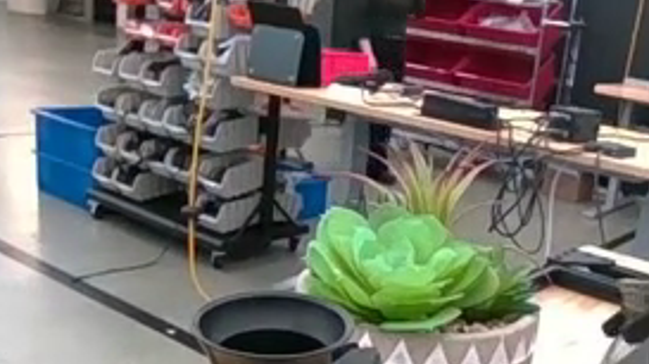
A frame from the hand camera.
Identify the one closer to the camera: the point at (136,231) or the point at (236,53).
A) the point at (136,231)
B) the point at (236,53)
B)
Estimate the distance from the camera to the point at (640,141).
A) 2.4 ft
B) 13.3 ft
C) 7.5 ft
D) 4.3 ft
C)
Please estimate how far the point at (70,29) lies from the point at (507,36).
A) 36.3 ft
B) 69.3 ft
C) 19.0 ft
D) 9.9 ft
D)
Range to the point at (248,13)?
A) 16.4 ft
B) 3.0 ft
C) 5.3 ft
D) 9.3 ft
D)
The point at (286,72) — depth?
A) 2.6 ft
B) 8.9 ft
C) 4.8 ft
B)
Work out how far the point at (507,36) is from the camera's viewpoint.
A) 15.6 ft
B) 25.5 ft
A)
